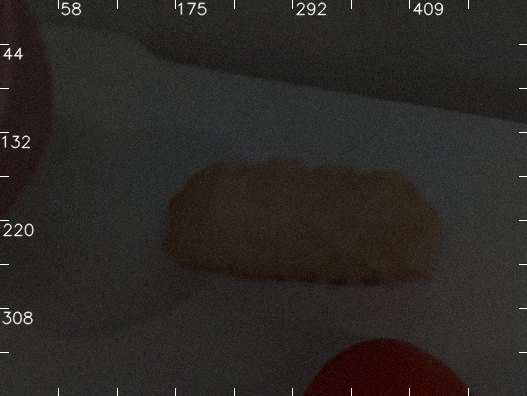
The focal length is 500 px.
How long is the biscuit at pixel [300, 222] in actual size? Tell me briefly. I'd put the biscuit at pixel [300, 222] at 14.8 centimeters.
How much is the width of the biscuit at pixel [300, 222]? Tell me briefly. 6.5 centimeters wide.
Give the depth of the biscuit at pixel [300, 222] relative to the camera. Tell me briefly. I'd say 26.3 centimeters.
